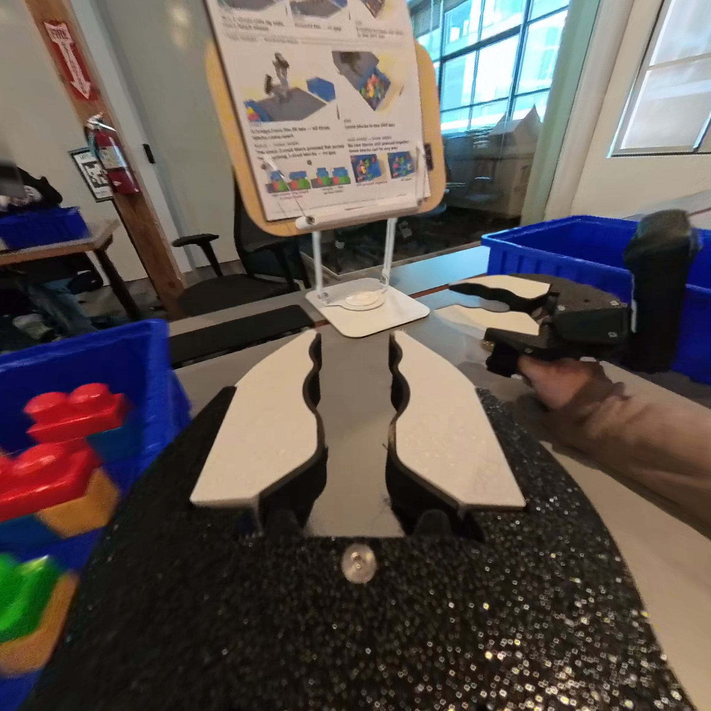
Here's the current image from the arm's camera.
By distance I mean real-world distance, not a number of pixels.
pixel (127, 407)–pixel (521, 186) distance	467.2 centimetres
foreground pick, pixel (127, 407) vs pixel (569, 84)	pixel (127, 407)
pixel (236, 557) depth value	5.0 centimetres
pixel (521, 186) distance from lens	373.7 centimetres
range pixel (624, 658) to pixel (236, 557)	6.0 centimetres
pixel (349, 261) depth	321.7 centimetres
